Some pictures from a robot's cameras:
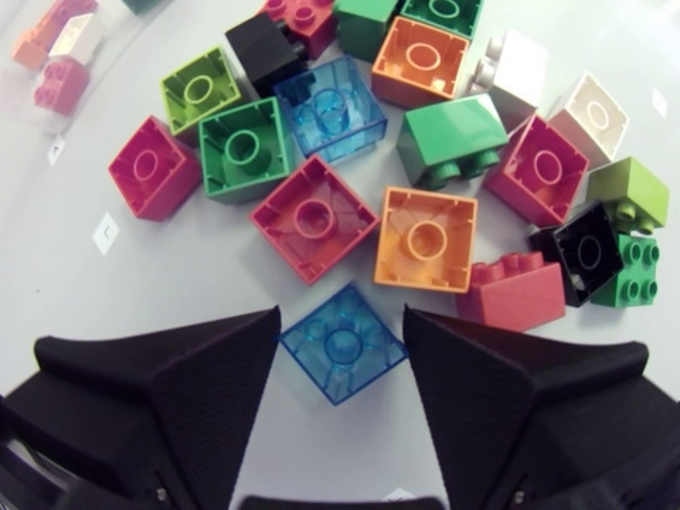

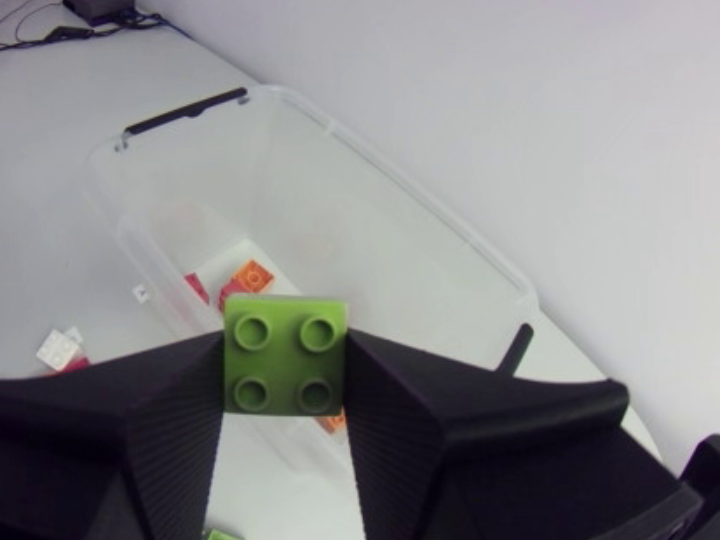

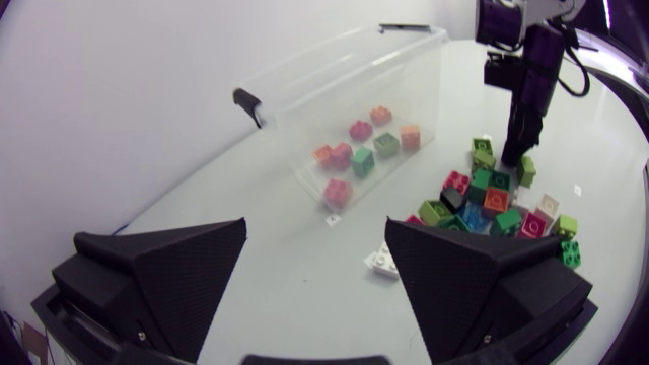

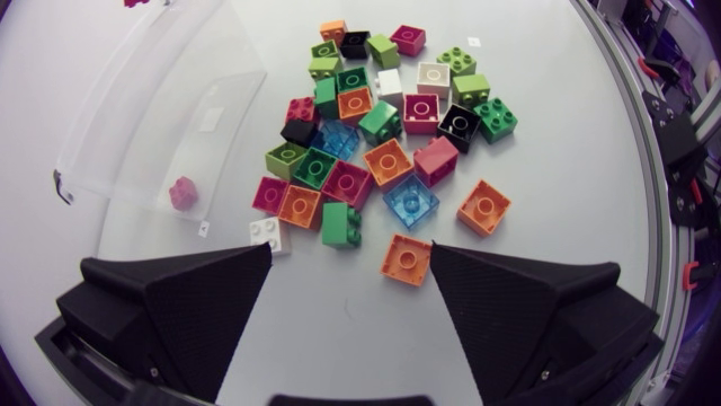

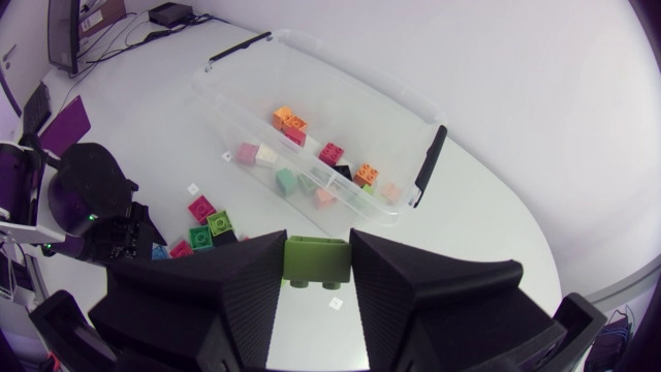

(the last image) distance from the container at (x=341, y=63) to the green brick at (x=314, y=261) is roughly 29.0 centimeters
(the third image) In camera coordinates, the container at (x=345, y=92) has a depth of 19.8 centimeters.
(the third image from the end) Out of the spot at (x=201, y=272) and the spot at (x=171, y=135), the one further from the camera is the spot at (x=171, y=135).
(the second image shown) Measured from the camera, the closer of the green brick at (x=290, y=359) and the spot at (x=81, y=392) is the spot at (x=81, y=392).
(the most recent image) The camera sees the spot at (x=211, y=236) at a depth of 29.1 centimeters.
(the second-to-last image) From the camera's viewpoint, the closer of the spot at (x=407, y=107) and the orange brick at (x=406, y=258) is the orange brick at (x=406, y=258).
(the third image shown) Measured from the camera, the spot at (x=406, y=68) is 23.1 centimeters away.
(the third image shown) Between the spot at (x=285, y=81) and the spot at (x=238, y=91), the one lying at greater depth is the spot at (x=285, y=81).
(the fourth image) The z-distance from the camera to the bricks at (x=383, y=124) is 20.7 centimeters.
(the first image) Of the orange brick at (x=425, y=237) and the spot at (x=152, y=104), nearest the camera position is the orange brick at (x=425, y=237).
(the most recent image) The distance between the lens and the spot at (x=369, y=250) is 7.7 centimeters.
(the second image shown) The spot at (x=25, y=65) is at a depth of 46.5 centimeters.
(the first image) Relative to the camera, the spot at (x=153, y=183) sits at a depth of 11.3 centimeters.
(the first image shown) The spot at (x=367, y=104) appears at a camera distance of 10.7 centimeters.
